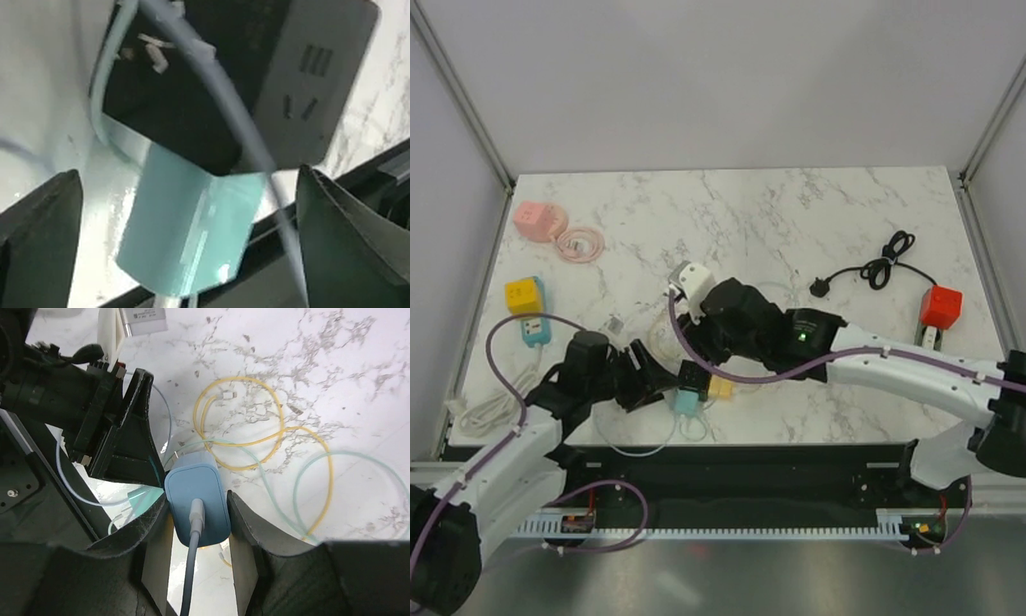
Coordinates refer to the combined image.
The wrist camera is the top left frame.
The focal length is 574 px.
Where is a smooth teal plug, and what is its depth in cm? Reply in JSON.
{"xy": [184, 229], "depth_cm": 16.9}
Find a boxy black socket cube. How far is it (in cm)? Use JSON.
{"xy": [228, 69], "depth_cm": 15.1}
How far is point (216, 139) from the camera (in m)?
0.153
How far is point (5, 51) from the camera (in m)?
0.153
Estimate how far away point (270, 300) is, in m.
0.356
